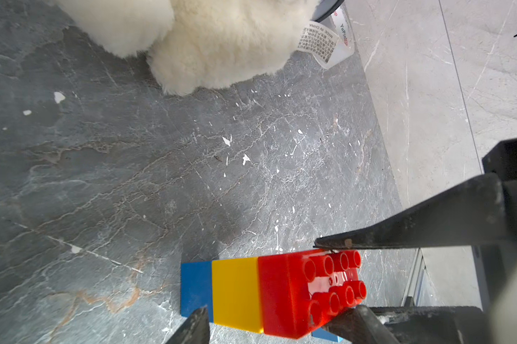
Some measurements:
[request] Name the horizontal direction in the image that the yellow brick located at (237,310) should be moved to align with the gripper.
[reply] Right
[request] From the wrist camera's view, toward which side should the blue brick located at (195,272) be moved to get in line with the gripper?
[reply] Right
